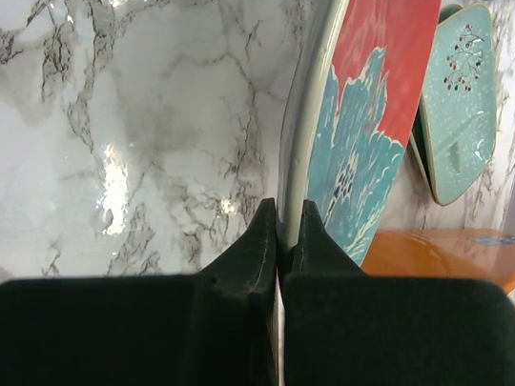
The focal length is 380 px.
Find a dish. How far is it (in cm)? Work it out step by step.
Position in the image: (458, 109)
Edges: (453, 13), (453, 200)
Size in the image = 200 - 13 = 187 px
Actual size ≈ 21.9 cm
Distance from the camera = focal length * actual size / size in the image = 380 * 21.9 / 187 = 44.5 cm
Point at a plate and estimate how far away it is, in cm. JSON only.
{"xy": [362, 64], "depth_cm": 18.3}
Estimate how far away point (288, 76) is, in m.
0.324
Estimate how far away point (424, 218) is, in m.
0.495
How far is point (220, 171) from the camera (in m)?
0.306
